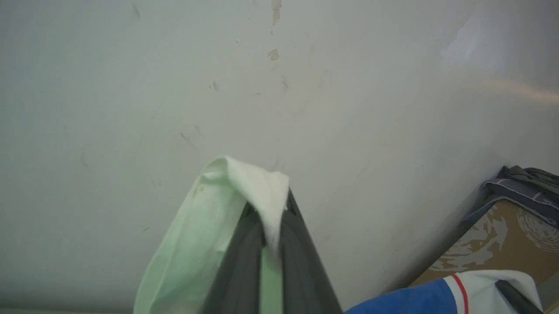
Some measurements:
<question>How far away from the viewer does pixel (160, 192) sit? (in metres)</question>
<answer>0.366 metres</answer>
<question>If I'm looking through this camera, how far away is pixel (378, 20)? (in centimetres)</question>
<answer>36.8 centimetres</answer>
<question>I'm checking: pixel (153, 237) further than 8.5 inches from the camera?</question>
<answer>Yes</answer>
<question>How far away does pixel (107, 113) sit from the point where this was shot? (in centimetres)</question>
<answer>29.5 centimetres</answer>
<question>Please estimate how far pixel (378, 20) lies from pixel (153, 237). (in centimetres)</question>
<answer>56.4 centimetres</answer>
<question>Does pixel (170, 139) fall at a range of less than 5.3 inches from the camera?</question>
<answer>No</answer>
